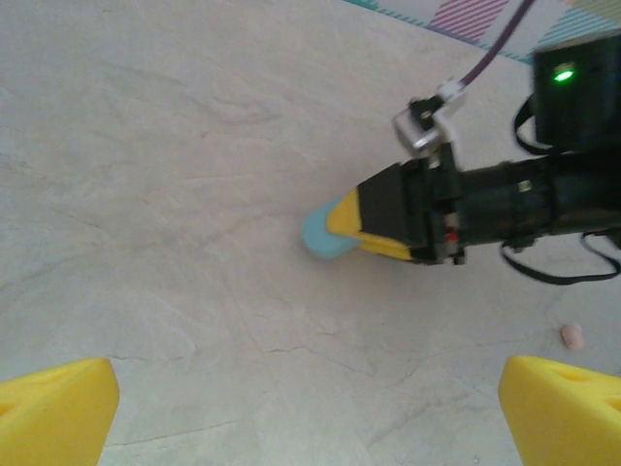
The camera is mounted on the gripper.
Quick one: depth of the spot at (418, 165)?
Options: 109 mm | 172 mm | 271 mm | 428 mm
271 mm
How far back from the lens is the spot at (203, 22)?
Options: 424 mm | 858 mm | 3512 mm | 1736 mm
424 mm
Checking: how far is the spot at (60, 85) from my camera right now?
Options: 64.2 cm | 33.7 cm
33.7 cm
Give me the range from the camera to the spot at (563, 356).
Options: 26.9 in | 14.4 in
14.4 in
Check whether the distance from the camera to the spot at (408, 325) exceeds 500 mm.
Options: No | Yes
No
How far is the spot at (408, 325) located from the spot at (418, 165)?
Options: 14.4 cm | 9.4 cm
14.4 cm
